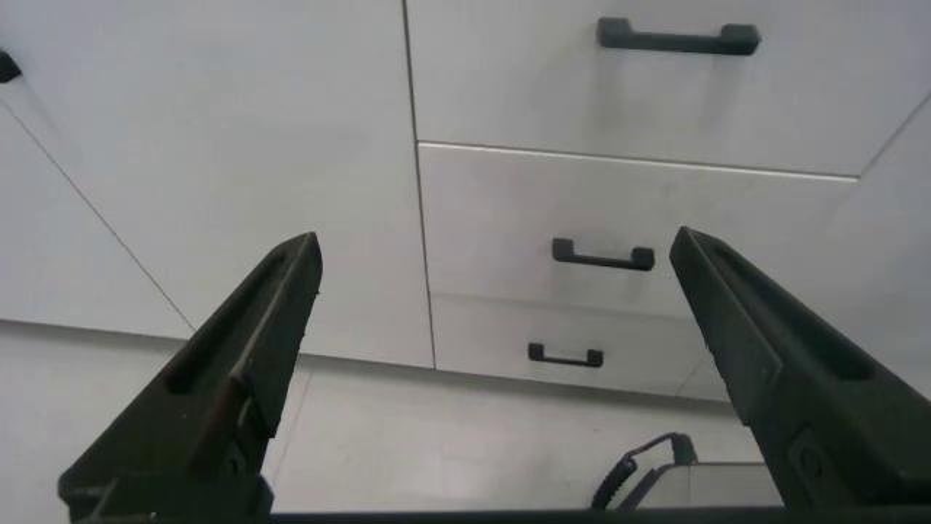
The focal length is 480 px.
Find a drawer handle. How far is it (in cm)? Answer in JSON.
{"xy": [735, 42], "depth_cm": 31.2}
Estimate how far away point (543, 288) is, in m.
0.58
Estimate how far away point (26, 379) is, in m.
0.87
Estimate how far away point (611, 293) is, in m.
0.57
